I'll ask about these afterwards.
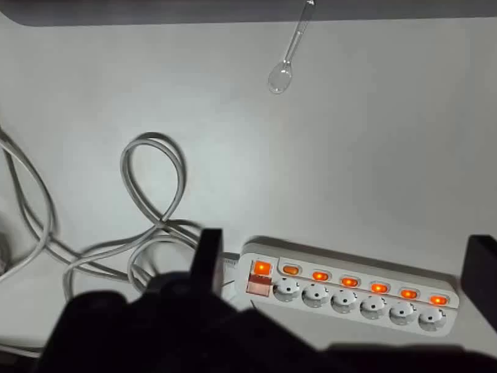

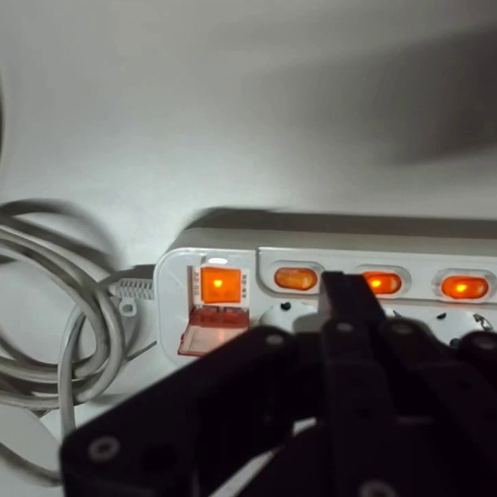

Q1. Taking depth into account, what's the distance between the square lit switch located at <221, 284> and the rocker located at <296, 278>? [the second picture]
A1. About 4.0 cm

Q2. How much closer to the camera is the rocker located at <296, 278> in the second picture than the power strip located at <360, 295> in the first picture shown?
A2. 37.6 cm

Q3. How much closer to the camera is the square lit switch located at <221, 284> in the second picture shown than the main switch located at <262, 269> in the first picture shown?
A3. 36.6 cm

